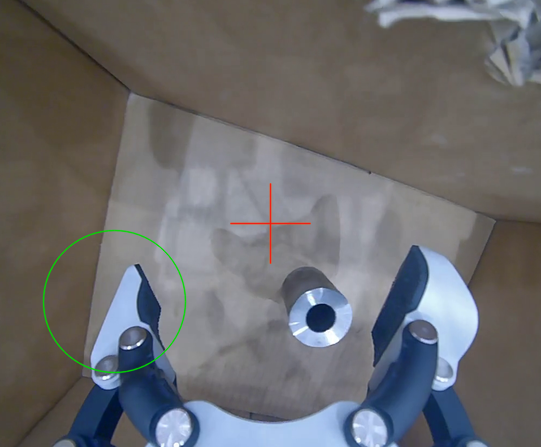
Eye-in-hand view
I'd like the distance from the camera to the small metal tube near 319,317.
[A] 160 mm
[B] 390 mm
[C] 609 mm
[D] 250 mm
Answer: A
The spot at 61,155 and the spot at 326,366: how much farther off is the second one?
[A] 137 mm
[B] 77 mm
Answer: B
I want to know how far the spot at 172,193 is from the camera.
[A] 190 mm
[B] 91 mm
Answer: A
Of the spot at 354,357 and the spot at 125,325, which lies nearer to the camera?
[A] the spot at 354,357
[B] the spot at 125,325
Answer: B
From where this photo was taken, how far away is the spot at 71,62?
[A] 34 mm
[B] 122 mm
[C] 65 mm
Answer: B
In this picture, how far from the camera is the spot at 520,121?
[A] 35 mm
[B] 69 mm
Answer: B
